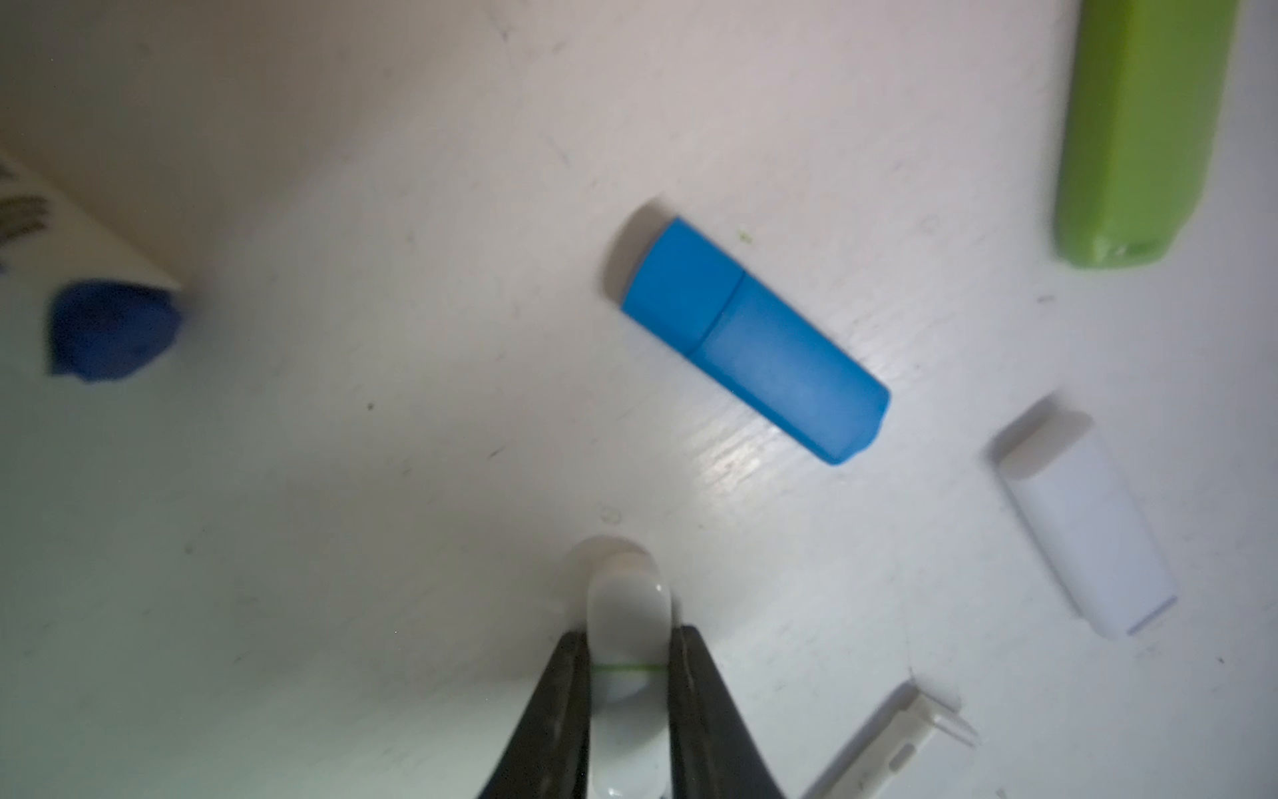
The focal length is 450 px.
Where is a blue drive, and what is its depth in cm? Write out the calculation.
Pixel: (694, 297)
Edges: (644, 259), (877, 433)
Apparent span = √((877 - 644)² + (433 - 259)²) = 291 px
Physical span ≈ 4.8 cm
Depth = focal length × physical span / apparent span = 450 × 4.8 / 291 = 7.4 cm
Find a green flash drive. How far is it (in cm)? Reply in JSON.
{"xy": [1151, 56], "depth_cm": 6.5}
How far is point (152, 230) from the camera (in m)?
0.066
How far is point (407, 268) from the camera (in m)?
0.070
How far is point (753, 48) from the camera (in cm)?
6.5
